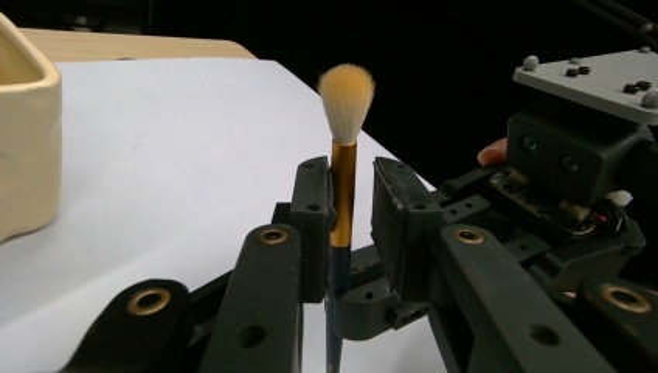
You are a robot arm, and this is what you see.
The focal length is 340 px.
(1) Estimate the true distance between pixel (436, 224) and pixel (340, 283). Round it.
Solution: 2 inches
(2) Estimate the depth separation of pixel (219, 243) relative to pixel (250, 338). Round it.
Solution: 9 inches
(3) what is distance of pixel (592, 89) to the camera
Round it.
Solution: 5 inches
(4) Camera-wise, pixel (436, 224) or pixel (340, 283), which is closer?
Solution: pixel (436, 224)
